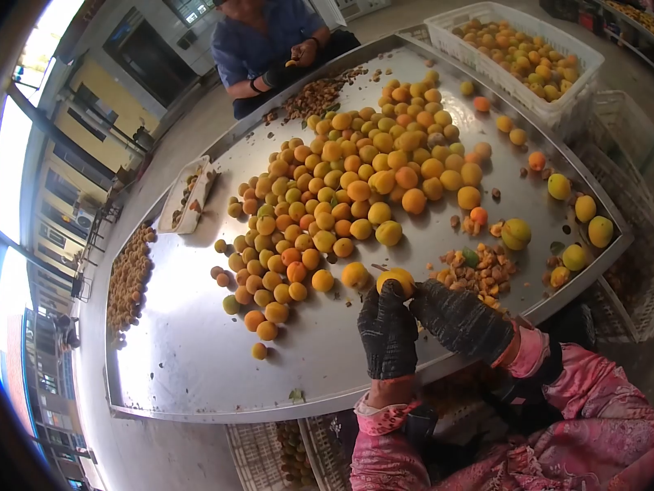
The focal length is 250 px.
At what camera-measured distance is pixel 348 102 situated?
0.688 m

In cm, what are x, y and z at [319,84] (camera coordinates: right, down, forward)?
(-4.1, -56.0, 75.1)

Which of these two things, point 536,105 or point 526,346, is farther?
point 536,105

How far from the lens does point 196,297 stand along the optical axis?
2.310ft

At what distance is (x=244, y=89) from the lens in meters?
0.799

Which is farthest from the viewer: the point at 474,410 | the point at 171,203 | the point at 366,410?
the point at 171,203

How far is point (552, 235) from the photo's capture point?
309mm

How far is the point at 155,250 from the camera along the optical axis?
971mm

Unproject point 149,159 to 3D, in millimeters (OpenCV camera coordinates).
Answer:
(-2839, -1272, 3038)

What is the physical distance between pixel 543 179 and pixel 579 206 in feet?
0.330

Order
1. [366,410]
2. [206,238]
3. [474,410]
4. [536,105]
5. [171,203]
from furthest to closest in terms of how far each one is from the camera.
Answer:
1. [171,203]
2. [206,238]
3. [474,410]
4. [536,105]
5. [366,410]

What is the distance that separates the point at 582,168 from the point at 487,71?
32.8 centimetres

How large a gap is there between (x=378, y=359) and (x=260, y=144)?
786mm

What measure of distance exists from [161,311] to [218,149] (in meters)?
0.692

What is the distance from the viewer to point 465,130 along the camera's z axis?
46.4cm

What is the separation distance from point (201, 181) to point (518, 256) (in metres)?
0.943

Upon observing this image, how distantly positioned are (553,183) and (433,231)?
0.870 feet

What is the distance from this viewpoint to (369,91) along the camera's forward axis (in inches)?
26.13

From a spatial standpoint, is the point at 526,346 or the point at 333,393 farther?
the point at 333,393

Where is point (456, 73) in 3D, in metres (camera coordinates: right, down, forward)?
(0.346, -0.480, 0.507)

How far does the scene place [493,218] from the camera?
0.389 meters

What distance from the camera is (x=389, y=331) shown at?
262mm

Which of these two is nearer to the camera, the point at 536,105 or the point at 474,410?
the point at 536,105
